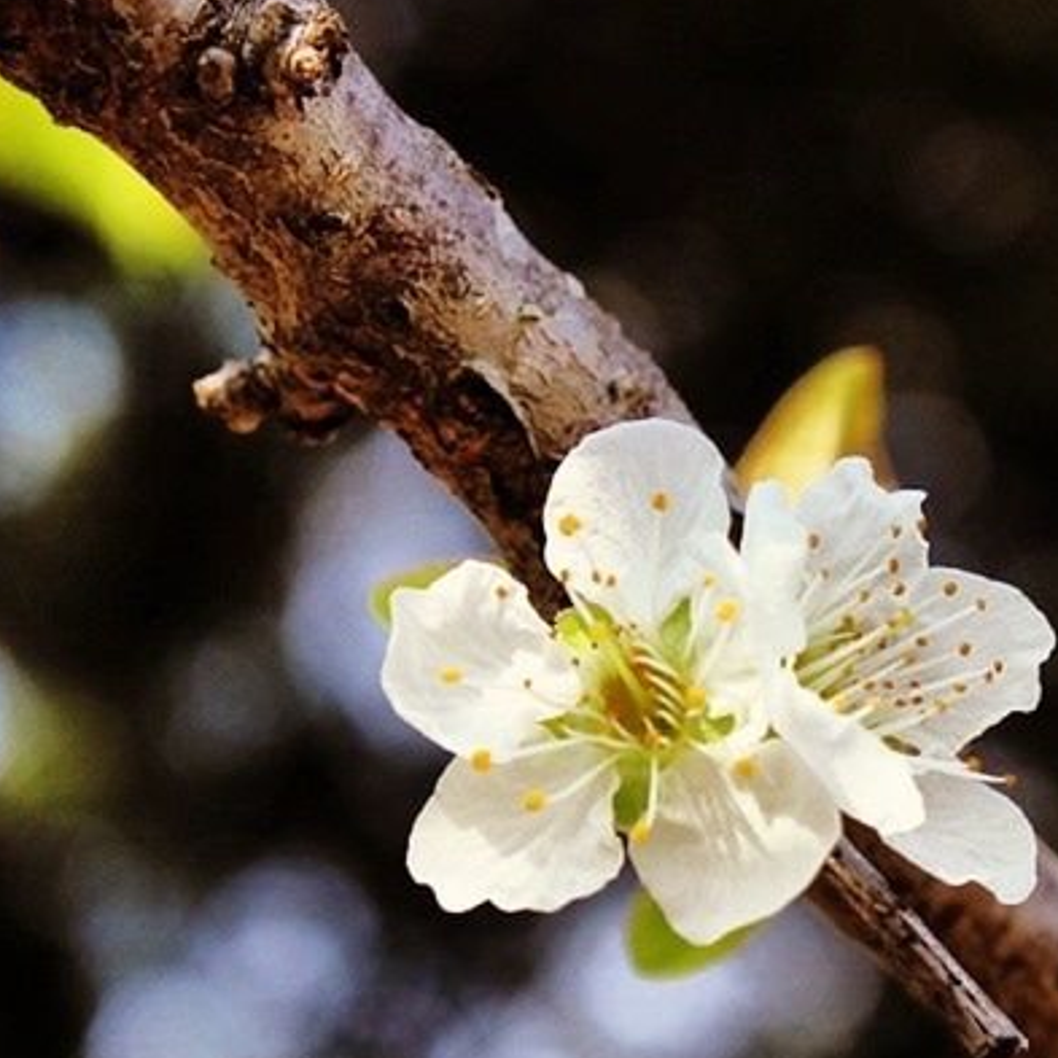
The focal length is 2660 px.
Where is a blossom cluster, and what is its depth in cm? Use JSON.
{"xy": [712, 695], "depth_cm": 10.6}
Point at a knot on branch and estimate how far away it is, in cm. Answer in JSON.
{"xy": [270, 399], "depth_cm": 10.9}
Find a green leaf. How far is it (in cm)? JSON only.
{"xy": [822, 424], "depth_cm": 13.0}
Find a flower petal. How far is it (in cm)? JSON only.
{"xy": [518, 833], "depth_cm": 10.5}
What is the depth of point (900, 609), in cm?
10.9
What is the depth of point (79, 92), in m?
0.099
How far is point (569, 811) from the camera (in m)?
0.105
